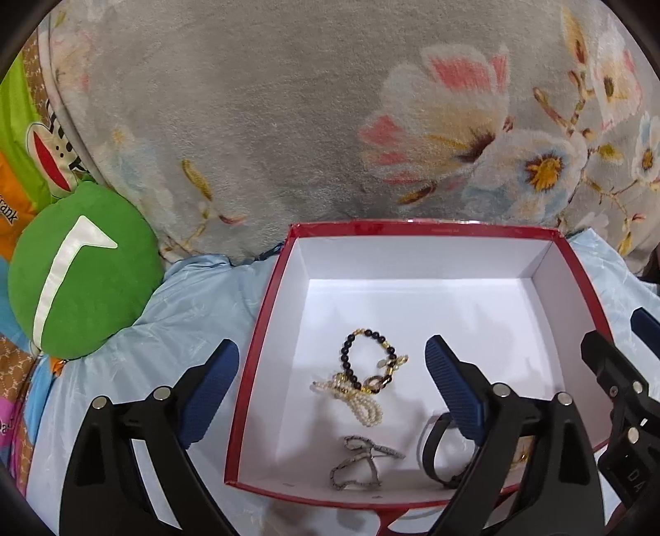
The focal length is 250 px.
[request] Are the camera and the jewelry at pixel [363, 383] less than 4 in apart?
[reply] No.
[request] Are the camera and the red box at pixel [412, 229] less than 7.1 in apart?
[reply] No.
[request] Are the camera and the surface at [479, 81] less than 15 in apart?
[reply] Yes.
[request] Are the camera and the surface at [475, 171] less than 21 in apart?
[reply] Yes.
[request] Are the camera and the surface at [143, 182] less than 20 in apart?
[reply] Yes.
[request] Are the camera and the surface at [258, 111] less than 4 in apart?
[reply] No.
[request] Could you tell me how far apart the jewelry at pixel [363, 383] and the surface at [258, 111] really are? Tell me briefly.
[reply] Roughly 11.9 in.
